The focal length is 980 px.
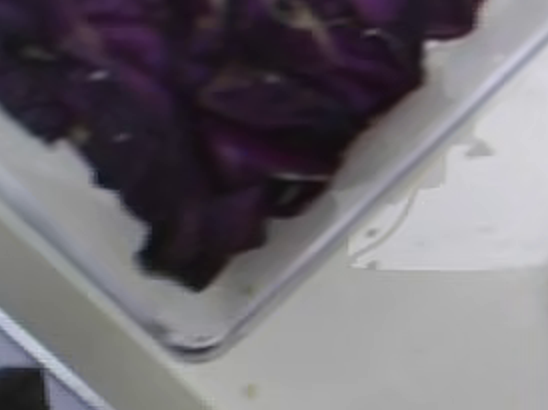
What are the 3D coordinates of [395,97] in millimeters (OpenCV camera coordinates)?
(26, -23, 209)

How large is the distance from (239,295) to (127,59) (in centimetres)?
6.5

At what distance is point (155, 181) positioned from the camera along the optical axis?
20.6 centimetres

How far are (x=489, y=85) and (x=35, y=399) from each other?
0.15m

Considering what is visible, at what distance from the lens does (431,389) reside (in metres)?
0.24

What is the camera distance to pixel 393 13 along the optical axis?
8.18 inches

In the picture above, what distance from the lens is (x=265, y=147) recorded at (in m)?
0.20

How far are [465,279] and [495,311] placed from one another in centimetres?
1.1

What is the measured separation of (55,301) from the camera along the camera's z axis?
22.8 cm

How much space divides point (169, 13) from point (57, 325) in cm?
7.4

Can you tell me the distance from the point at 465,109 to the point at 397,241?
0.04m

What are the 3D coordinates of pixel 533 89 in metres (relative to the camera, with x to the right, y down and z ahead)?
(0.061, -0.027, 0.225)

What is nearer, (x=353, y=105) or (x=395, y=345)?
(x=353, y=105)

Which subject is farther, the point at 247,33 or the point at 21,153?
the point at 21,153

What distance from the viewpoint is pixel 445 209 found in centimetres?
23.2

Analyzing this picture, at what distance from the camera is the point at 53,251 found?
23.3 centimetres

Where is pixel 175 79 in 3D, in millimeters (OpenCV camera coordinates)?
(-20, -26, 203)

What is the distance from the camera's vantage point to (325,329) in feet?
0.78

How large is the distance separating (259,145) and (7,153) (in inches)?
2.42

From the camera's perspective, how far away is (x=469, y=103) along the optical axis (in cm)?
22.6

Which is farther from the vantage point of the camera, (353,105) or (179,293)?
(179,293)
